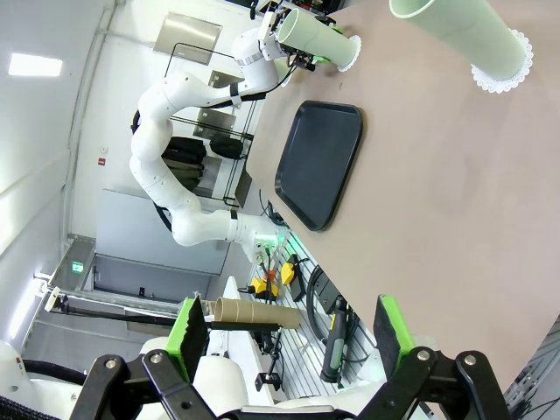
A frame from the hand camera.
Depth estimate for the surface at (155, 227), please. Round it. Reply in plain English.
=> The distance from the camera to the surface at (155, 227) is 430 centimeters.
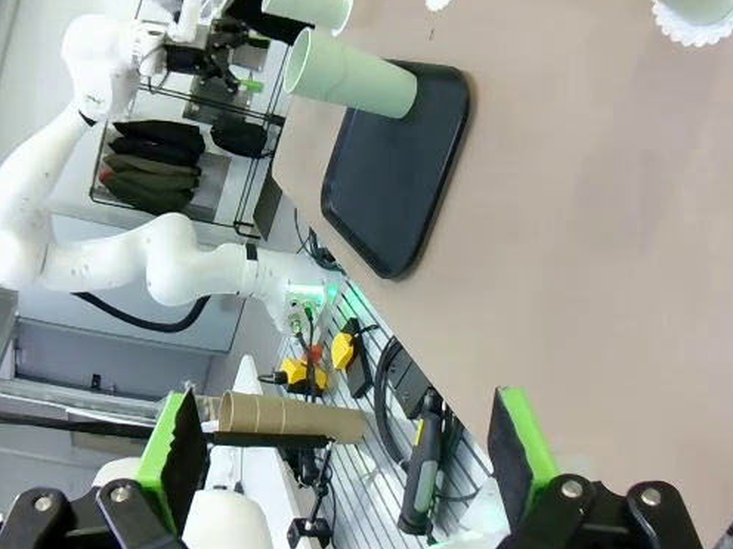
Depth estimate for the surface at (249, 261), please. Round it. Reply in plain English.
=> The distance from the camera to the surface at (249, 261) is 110 centimeters.
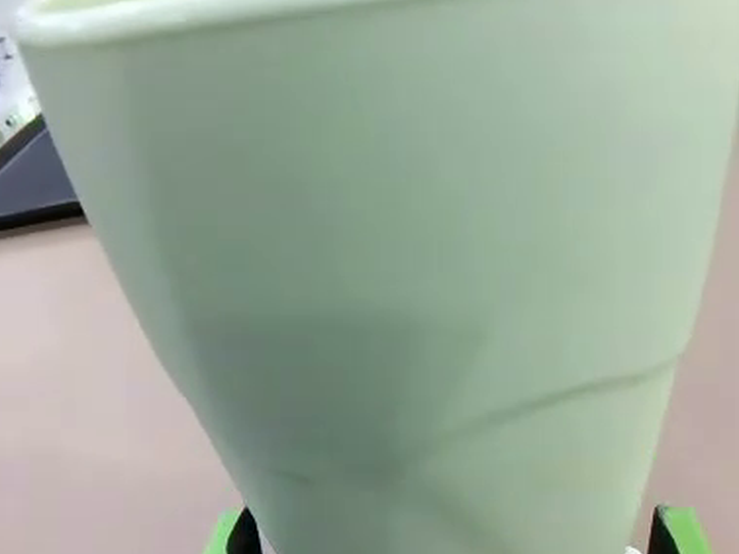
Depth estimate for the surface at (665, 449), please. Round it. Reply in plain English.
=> The distance from the camera to the surface at (665, 449) is 20 centimeters.
